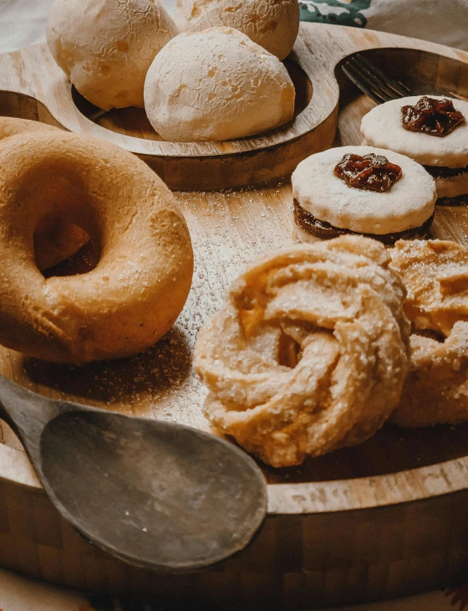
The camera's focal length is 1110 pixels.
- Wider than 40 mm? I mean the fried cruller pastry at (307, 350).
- Yes
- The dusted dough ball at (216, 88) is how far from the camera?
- 453 mm
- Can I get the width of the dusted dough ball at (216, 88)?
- 62 mm
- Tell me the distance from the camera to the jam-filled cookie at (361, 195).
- 414 mm
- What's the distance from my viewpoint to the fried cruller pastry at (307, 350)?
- 325 mm
